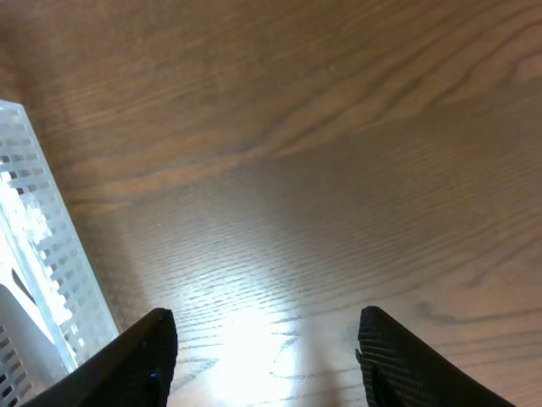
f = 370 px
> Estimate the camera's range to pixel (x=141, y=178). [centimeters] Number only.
33.9
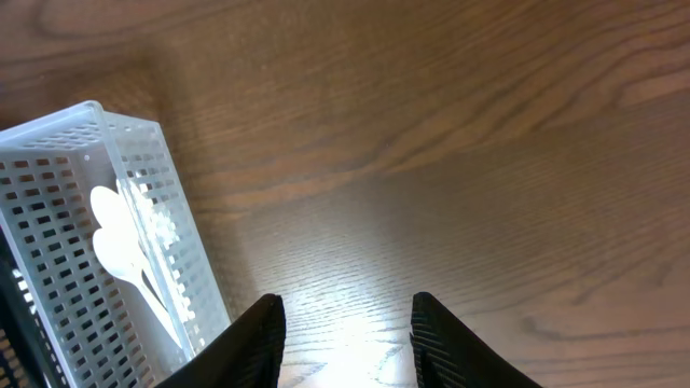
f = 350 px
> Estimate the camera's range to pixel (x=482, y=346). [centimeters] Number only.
6.4
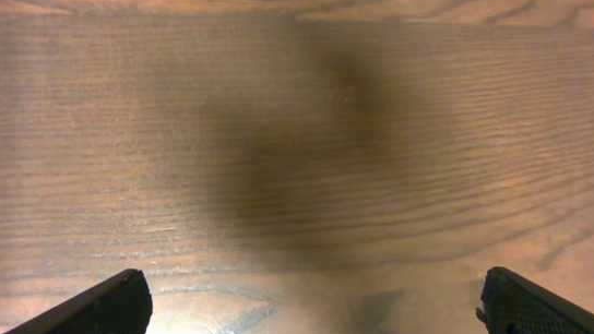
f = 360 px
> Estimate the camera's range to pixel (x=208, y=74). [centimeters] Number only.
22.1
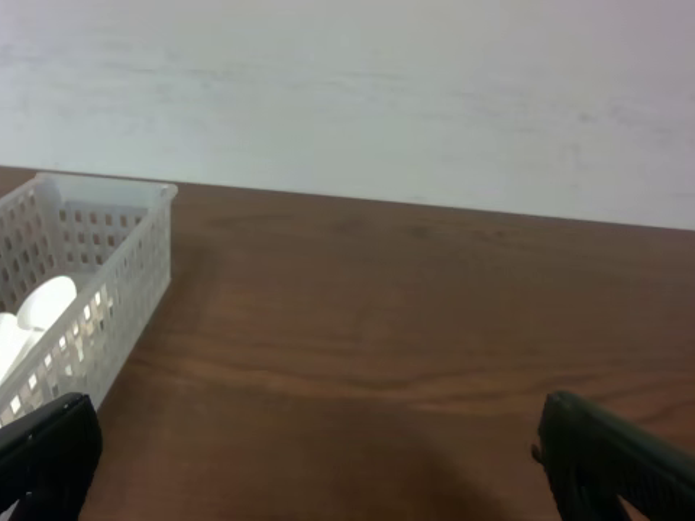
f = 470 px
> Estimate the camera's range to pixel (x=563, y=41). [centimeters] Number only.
53.0
